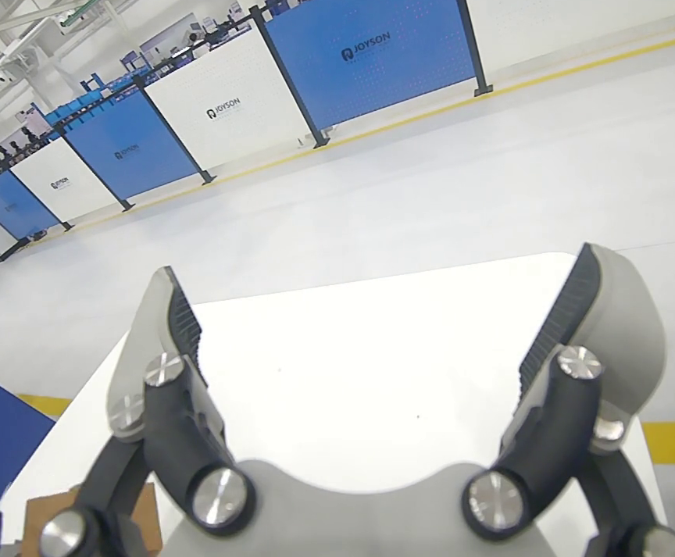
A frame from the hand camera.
**Question:** what is distance of the point at (138,462) to the camera
Give it in cm. Leave out the unit.
**Answer:** 8.3

**Question:** Now determine: the point at (439,9) or the point at (222,329), which is farther from the camera?
**Answer:** point at (439,9)

**Question:** what depth is the point at (10,387) at
Give it in cm. Leave out the unit.
**Answer:** 259.0

